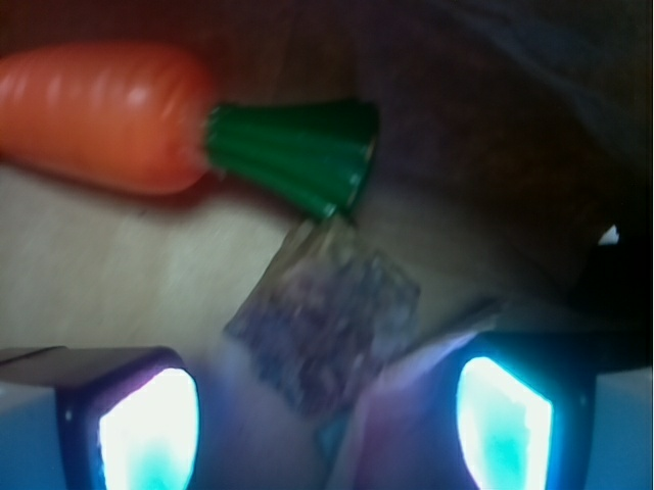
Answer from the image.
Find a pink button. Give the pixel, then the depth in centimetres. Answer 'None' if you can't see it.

None

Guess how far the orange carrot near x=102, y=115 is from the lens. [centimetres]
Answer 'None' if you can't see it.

5.9

